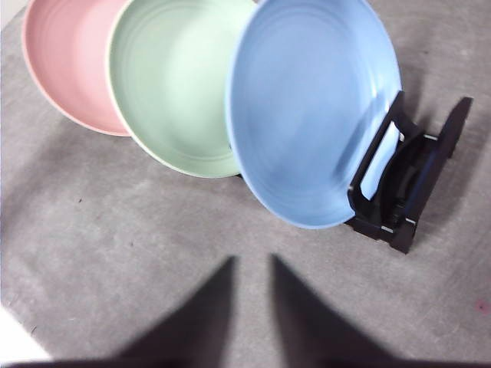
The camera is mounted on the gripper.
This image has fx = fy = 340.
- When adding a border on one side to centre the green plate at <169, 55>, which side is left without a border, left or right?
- Right
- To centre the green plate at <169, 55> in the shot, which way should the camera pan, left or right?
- Left
